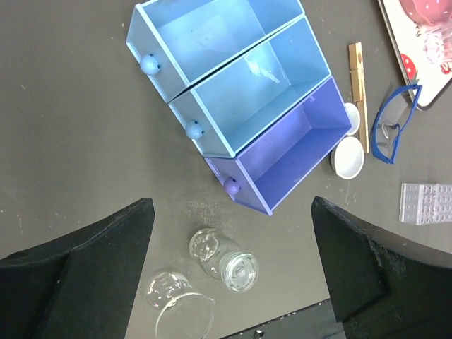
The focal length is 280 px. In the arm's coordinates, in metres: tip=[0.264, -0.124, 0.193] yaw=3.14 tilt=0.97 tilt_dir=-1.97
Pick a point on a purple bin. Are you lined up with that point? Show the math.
Purple bin: pixel (275, 162)
Where the gripper would land if lowered vertically: (154, 186)
Offset right in the image ≈ 0.163 m
Offset up in the image ≈ 0.027 m
Image right, in the arm's axes = (cos(yaw), sin(yaw)) = (cos(3.14), sin(3.14)) = (-1.000, 0.002)
Image up, in the arm's axes = (-sin(yaw), cos(yaw)) = (-0.002, -1.000)
Move = offset right · image right + offset up · image up = 0.163 · (-1.000, 0.002) + 0.027 · (-0.002, -1.000) = (-0.163, -0.027) m
New position = tip + move = (0.264, -0.124) + (-0.163, -0.027) = (0.101, -0.151) m
Distance to move = √((-0.163)² + (-0.027)²) = 0.165 m
Lined up (within 0.02 m)? 0.165 ≥ 0.02, so no
